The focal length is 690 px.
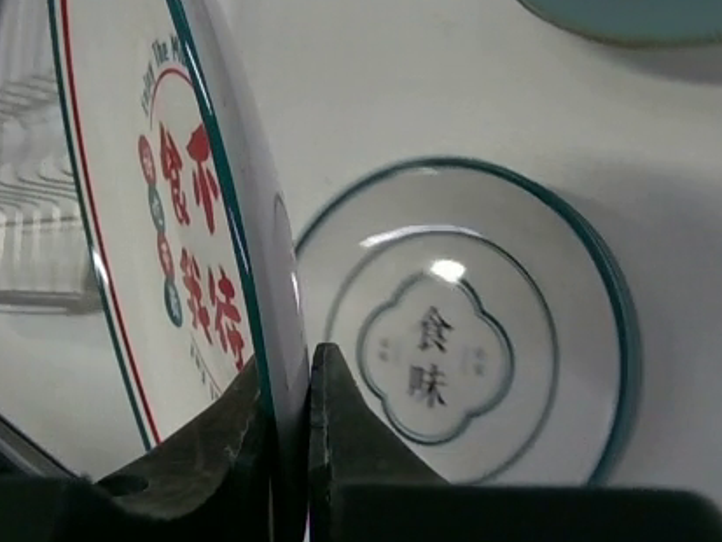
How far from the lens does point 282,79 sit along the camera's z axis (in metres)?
0.46

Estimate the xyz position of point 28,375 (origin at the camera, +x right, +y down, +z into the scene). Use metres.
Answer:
(-0.300, 0.094, 0.602)

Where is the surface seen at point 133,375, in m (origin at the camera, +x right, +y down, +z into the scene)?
(-0.081, 0.037, 0.241)

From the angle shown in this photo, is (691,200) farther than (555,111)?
No

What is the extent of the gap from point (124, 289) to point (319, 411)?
0.15 meters

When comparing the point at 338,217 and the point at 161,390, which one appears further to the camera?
the point at 338,217

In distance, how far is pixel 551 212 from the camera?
32.8 centimetres

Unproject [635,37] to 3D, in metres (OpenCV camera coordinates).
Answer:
(0.117, -0.100, 0.298)

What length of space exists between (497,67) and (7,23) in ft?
1.86

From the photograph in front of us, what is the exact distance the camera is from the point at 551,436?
332 mm

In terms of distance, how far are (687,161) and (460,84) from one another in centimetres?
12.8

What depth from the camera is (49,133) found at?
621mm

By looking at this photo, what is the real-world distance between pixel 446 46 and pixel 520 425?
0.21 m

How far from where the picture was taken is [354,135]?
42.4 cm

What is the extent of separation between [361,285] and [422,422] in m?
0.09

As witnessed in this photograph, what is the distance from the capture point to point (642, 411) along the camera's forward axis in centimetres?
31.7

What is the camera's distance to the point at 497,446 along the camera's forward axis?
0.34 m

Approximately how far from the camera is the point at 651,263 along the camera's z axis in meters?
0.32

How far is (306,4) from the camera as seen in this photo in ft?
1.50

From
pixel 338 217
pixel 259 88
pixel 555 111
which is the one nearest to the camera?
pixel 555 111

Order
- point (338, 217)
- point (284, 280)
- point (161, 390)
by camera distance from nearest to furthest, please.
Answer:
point (284, 280) < point (161, 390) < point (338, 217)

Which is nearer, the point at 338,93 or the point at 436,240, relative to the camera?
the point at 436,240
